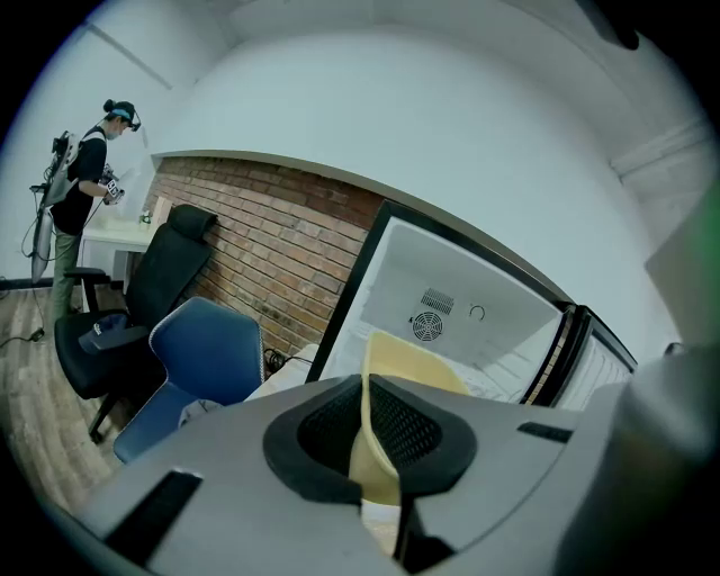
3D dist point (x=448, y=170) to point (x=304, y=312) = 31.5 inches
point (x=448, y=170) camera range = 19.4 inches
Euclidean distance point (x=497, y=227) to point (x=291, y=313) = 35.2 inches
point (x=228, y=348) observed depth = 19.3 inches
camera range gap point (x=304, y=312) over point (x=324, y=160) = 7.2 inches
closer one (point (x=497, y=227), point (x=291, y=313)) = Point (x=497, y=227)
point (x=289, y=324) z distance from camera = 28.8 inches
